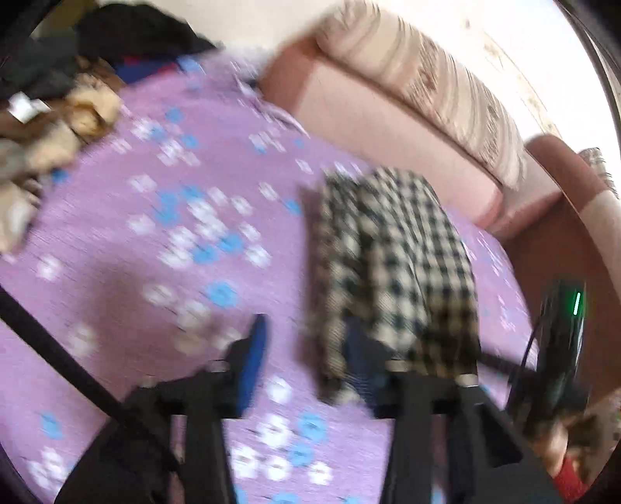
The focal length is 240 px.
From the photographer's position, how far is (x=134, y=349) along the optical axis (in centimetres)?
14.1

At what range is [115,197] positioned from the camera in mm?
192

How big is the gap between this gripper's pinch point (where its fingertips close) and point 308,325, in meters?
0.10

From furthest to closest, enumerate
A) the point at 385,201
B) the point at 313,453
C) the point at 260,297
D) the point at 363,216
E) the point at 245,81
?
the point at 245,81 > the point at 385,201 > the point at 363,216 > the point at 260,297 > the point at 313,453

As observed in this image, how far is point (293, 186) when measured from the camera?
33.0 cm

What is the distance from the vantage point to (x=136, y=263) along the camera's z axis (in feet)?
0.58

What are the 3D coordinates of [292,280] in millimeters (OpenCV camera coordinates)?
(-16, 21, 244)

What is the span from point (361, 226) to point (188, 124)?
310 millimetres

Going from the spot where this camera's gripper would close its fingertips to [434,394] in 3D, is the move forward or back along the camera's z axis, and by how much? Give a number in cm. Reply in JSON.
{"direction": "back", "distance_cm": 7.2}

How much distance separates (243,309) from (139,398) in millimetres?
150

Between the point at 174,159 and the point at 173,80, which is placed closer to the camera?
the point at 174,159

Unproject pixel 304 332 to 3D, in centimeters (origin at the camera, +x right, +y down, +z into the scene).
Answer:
(-0.3, 6.8, 21.7)

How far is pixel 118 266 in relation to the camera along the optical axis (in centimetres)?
16.5

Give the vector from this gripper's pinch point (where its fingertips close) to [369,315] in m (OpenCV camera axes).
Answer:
(0.051, 0.012, 0.061)

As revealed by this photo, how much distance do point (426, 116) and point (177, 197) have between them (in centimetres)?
52.8

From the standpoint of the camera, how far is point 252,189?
11.47 inches

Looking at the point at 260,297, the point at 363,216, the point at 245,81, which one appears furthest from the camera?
the point at 245,81

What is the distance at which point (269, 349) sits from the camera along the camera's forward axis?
19.5 centimetres

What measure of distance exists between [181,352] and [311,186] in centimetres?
28.4

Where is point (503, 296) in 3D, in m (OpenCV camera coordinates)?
(0.519, 0.099, 0.473)

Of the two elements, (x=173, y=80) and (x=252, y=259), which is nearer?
(x=252, y=259)

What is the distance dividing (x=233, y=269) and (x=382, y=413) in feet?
0.62

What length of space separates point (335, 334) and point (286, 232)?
0.14 meters

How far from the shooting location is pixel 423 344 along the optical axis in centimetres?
20.3

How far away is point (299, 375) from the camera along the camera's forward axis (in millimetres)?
191

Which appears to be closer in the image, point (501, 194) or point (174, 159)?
point (174, 159)

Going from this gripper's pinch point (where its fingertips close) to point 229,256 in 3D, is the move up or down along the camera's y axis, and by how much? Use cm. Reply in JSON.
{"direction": "up", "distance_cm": 3.8}
